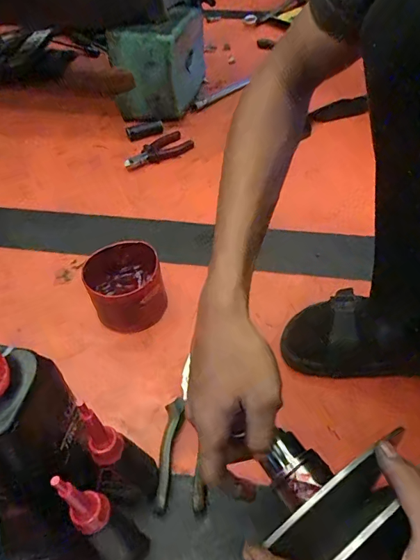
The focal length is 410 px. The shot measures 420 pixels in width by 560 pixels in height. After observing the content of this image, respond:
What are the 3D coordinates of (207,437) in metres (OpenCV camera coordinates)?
(-0.001, 0.109, 0.284)

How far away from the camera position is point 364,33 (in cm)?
33.6

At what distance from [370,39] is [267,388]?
306 mm

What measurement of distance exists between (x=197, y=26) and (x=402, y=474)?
1039 mm

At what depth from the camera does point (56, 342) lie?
553mm

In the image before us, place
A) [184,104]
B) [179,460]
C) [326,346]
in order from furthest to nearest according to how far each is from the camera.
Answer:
[184,104] > [326,346] > [179,460]

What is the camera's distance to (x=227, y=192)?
0.350m

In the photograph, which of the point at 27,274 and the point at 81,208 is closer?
the point at 27,274

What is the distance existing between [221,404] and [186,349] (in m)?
0.275

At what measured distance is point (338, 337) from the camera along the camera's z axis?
1.618 feet

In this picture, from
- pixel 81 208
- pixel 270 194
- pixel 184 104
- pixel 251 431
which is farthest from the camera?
pixel 184 104

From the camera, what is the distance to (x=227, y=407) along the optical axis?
0.919ft

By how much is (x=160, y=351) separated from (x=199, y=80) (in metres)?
0.808

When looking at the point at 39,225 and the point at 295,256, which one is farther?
the point at 39,225

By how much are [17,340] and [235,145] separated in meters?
0.399

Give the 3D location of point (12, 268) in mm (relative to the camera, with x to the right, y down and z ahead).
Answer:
(-314, -19, 663)

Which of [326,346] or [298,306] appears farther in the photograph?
[298,306]

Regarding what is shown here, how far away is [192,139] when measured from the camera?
0.874 meters

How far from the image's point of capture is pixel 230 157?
35.3 centimetres

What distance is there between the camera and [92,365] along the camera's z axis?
20.96 inches

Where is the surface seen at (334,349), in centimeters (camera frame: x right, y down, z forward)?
(15.2, 8.4, 49.2)

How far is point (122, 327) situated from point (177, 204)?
27.3 cm

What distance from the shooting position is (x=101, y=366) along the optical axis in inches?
20.96
